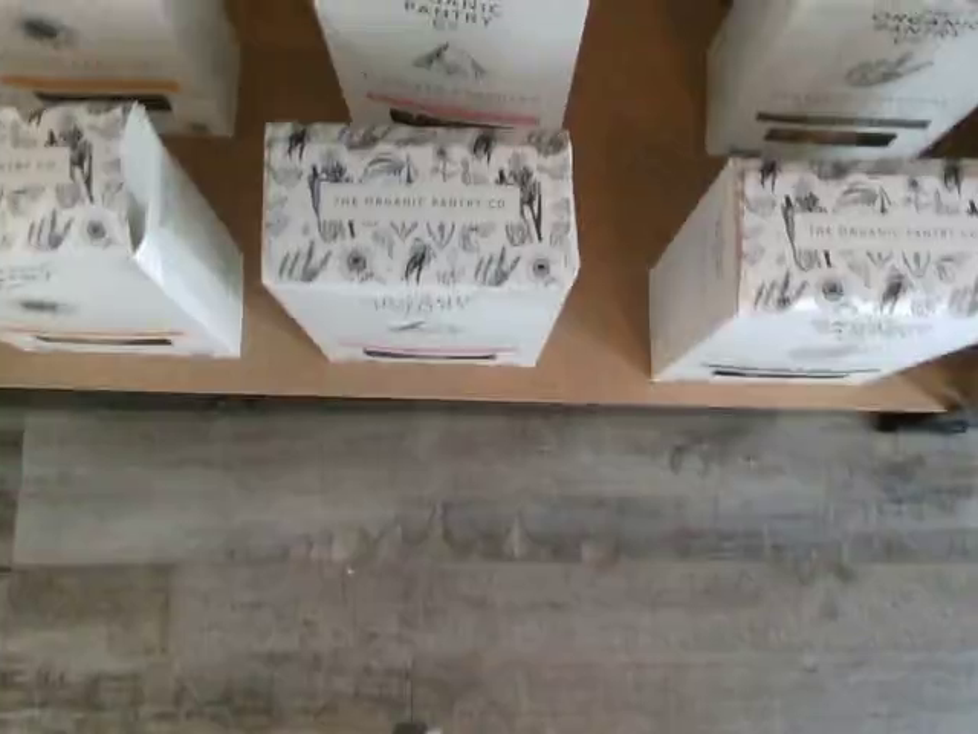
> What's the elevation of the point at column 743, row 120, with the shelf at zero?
5.0 centimetres
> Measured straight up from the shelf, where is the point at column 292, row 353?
0.0 centimetres
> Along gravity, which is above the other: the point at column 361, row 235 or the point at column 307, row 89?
The point at column 361, row 235
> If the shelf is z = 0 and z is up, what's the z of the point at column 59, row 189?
18.8 centimetres
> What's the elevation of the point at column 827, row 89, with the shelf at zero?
8.8 centimetres
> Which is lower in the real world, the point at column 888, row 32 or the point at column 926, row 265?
The point at column 888, row 32
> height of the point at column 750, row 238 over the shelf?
18.5 centimetres
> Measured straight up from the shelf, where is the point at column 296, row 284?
17.9 centimetres
